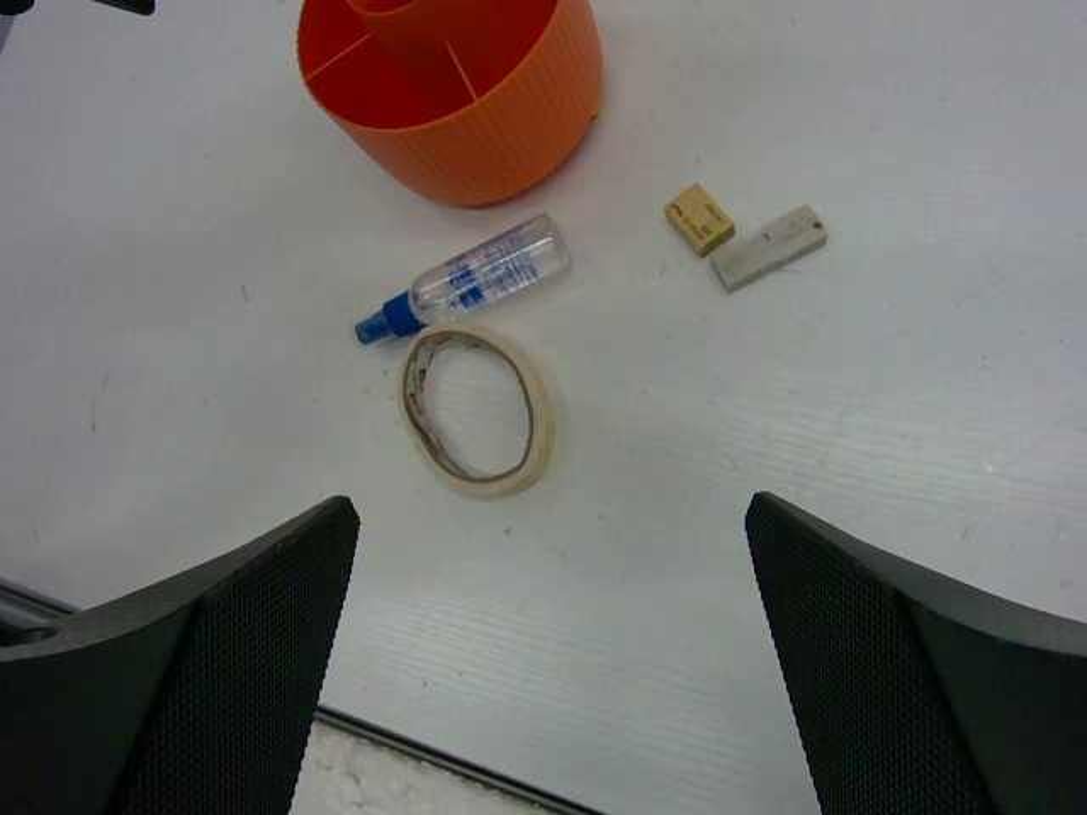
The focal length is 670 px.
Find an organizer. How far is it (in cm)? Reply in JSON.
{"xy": [486, 126], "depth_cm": 31.3}
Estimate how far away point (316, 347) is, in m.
0.413
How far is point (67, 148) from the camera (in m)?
0.534
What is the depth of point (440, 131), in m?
0.310
